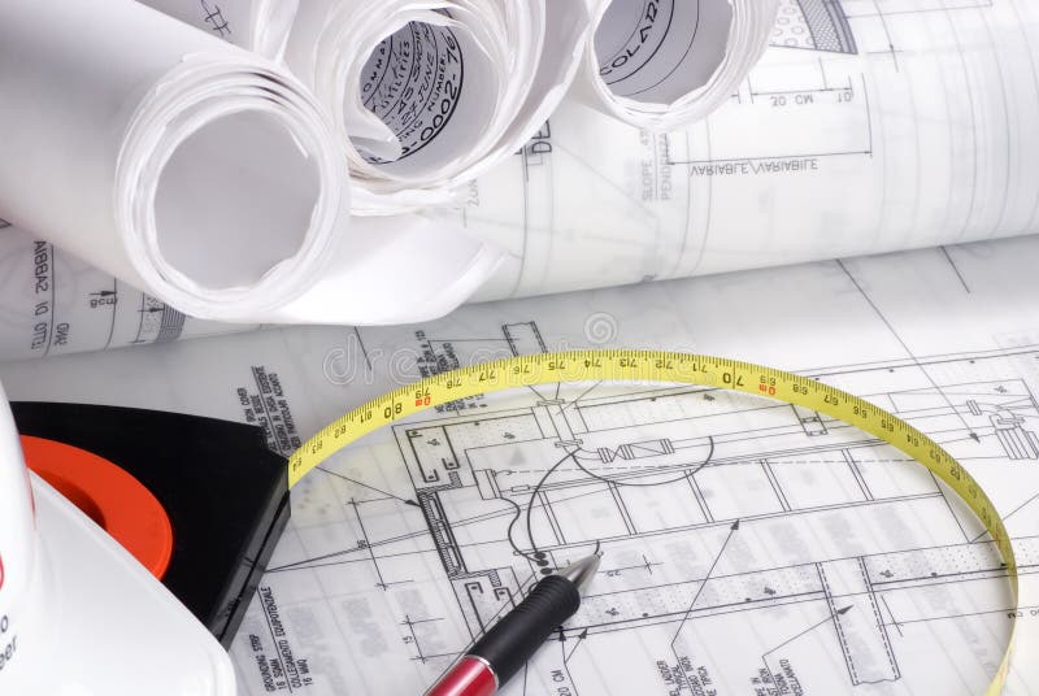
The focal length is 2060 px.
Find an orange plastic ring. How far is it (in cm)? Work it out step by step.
Position in the image: (107, 499)
Endpoints: (24, 435), (172, 552)
Size in the image = √((172 − 24)² + (552 − 435)²) = 189 px
Actual size ≈ 4.8 cm
Depth = focal length × actual size ÷ size in the image = 2060 × 4.8 ÷ 189 = 52.3 cm
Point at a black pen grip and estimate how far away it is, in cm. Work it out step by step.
Position in the image: (527, 626)
Endpoints: (490, 664), (573, 583)
Size in the image = √((573 − 490)² + (664 − 583)²) = 116 px
Actual size ≈ 2.8 cm
Depth = focal length × actual size ÷ size in the image = 2060 × 2.8 ÷ 116 = 49.7 cm
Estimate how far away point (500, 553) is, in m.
0.541
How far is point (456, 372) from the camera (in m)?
0.594
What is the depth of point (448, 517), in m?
0.550
